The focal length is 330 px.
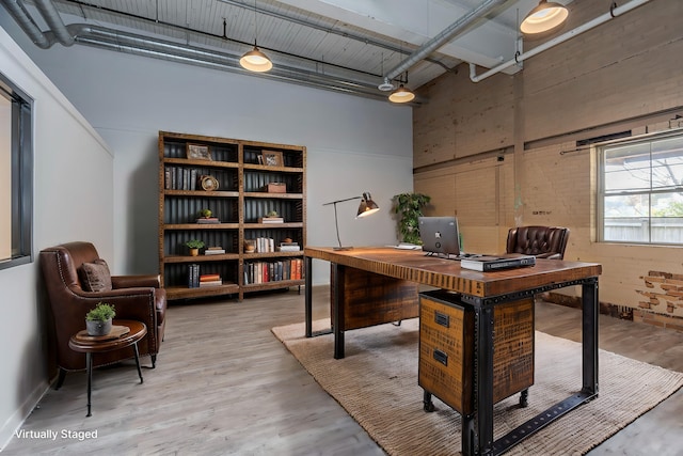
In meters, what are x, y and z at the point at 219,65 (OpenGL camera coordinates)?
(-1.75, 2.32, -4.70)

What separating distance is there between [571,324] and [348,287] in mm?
2580

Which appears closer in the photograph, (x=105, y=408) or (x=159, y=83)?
(x=105, y=408)

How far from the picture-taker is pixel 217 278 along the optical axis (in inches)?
180

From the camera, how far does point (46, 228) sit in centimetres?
225

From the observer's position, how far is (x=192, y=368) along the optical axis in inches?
98.0

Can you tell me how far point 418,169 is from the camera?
21.8 ft

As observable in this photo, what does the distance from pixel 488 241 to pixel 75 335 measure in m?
5.18

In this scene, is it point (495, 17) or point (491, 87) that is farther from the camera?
point (491, 87)

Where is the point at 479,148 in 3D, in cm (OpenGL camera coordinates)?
(225, 129, -536)

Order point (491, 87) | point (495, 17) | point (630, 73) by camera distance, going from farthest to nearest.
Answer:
point (491, 87), point (495, 17), point (630, 73)

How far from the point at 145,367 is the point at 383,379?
179 cm

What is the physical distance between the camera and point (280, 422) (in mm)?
1830

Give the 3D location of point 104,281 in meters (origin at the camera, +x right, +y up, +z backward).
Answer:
(-1.88, -0.42, -2.61)

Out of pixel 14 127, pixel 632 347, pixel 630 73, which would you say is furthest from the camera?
pixel 630 73

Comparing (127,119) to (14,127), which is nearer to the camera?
(14,127)

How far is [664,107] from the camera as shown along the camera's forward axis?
337 cm

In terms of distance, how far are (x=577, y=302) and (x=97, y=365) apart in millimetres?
5032

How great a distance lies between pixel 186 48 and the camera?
435 cm

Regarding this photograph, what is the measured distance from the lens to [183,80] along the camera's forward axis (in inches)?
189

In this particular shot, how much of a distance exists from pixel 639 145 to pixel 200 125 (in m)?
5.64

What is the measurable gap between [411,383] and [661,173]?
3.69 metres

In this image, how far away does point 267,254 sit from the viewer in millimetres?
4816
